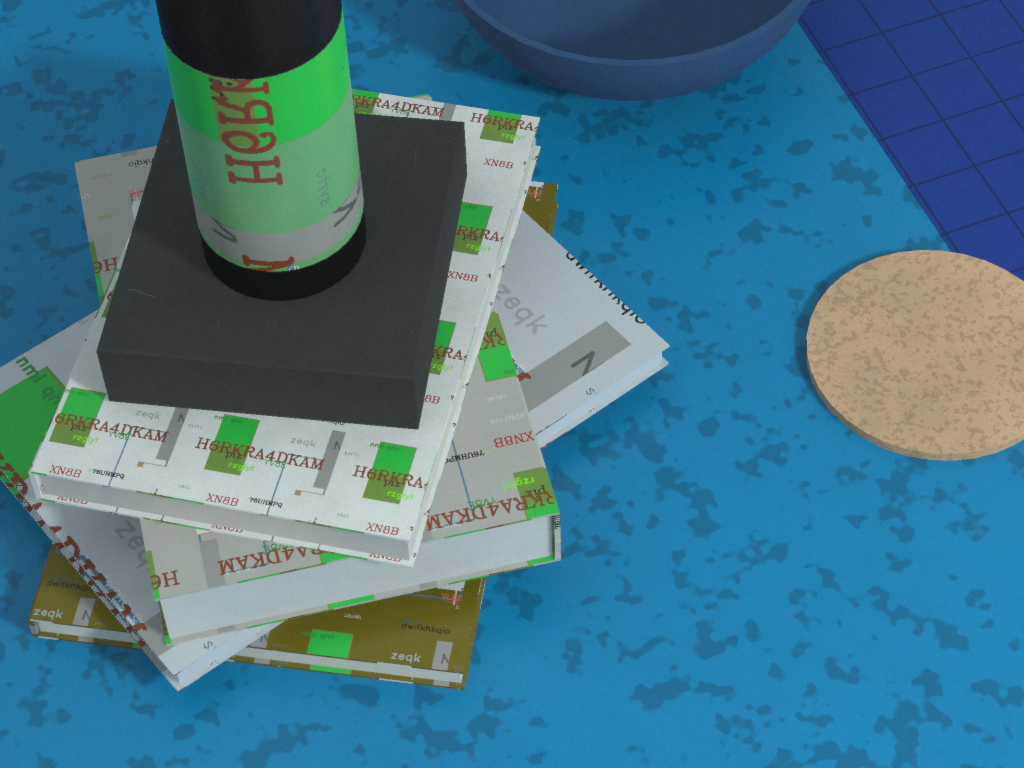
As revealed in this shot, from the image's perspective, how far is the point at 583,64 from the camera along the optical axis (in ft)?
3.032

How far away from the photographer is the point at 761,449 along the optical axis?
2.886ft

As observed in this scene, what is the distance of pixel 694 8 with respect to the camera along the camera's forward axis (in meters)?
1.009

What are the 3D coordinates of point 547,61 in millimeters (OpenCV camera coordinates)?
(13, -121, 931)

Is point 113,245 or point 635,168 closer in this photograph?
point 113,245

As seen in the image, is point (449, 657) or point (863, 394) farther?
point (863, 394)

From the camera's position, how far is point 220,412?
31.94 inches

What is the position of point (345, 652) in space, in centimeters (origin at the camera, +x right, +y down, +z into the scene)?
(-5.5, 8.9, 82.0)

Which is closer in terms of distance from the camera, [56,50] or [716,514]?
[716,514]

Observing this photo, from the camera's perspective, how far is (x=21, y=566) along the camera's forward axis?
857mm

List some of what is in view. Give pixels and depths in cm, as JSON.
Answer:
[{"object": "coaster", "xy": [923, 354], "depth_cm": 89.8}]

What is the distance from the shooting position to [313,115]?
0.743 meters

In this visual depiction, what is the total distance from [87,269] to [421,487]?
0.212 metres

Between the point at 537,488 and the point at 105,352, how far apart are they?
146 mm

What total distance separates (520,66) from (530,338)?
0.125 meters

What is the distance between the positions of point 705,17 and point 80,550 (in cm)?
35.0

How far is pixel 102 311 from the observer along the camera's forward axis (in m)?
0.838

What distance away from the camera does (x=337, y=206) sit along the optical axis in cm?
78.1
